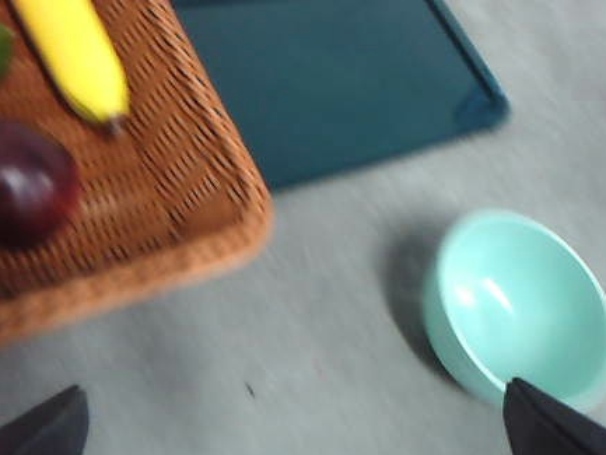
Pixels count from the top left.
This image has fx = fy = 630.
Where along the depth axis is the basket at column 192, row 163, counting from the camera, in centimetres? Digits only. 34.8
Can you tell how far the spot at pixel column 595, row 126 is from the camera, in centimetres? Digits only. 57.2
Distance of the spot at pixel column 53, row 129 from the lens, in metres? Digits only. 0.359
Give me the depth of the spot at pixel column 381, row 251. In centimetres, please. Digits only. 42.0
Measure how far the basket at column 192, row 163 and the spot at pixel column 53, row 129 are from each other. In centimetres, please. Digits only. 8.2
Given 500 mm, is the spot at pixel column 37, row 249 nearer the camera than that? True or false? true
